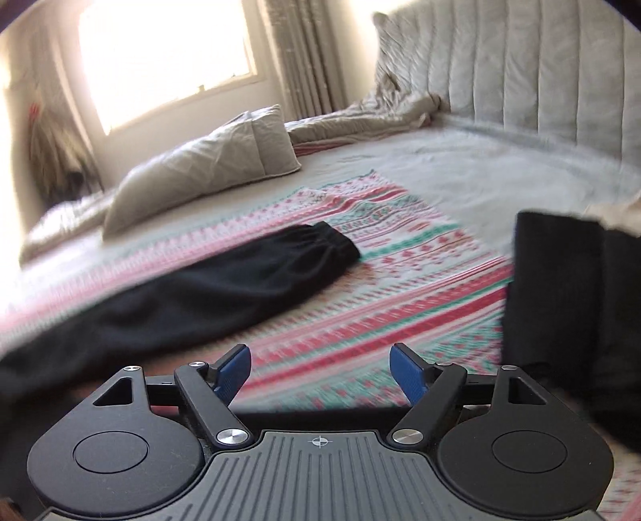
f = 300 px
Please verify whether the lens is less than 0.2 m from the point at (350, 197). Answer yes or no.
No

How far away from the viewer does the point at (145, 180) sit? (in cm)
The depth is 77.1 cm.

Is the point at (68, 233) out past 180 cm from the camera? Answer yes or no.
No

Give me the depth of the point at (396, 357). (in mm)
I'd say 120 mm.

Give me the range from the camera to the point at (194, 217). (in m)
The depth is 0.668 m.

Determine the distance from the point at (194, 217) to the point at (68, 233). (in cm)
The distance is about 79.4 cm.

